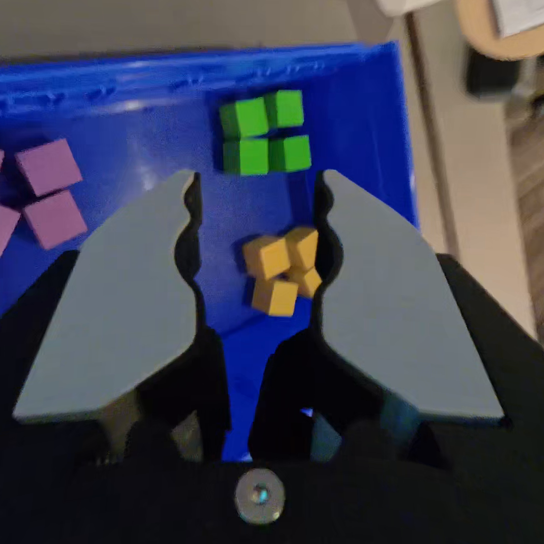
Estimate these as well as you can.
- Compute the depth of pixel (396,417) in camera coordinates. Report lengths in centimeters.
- About 7.0 cm
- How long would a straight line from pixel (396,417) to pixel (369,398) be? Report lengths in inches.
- About 0.2 in
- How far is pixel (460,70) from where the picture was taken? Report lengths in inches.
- About 19.0 in
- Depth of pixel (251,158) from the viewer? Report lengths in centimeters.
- About 30.1 cm
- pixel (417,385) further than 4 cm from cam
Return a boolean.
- True
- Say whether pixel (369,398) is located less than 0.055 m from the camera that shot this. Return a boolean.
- False
